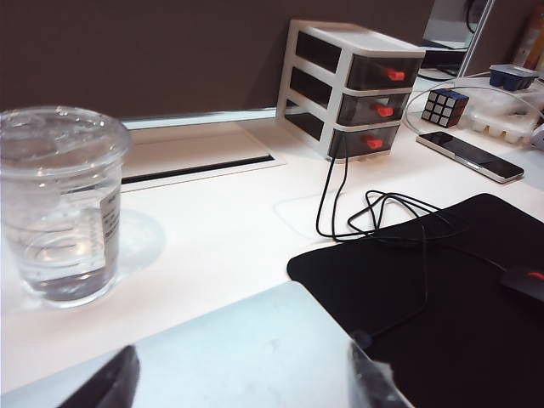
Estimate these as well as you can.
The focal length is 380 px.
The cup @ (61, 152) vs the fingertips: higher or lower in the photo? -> higher
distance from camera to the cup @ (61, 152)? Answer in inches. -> 9.3 in
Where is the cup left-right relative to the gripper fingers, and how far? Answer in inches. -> left by 4.9 in
